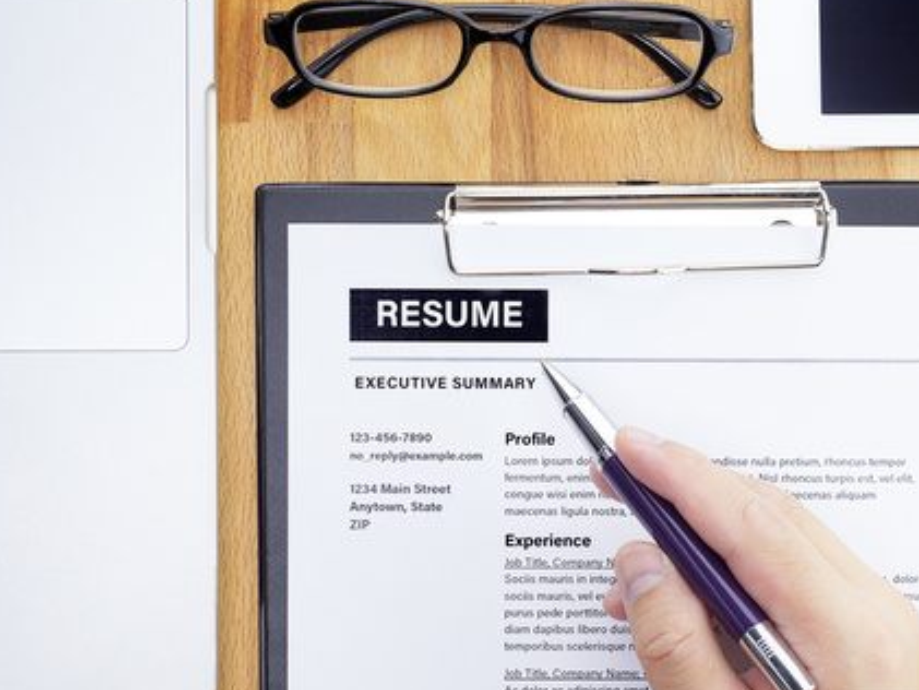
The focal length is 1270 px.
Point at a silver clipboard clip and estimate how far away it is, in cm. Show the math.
Position in the image: (636, 225)
Edge pixels: (448, 230), (837, 221)
Apparent size = √((837 - 448)² + (230 - 221)²) = 389 px
Actual size ≈ 11.4 cm
Depth = focal length × actual size / apparent size = 1270 × 11.4 / 389 = 37.2 cm
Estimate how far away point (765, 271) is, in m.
0.38
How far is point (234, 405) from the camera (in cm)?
38.2
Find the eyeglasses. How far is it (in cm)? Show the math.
Position in the image: (535, 29)
Edge pixels: (265, 38), (727, 51)
Apparent size = √((727 - 265)² + (51 - 38)²) = 462 px
Actual size ≈ 14.1 cm
Depth = focal length × actual size / apparent size = 1270 × 14.1 / 462 = 38.8 cm
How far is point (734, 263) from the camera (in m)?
0.37
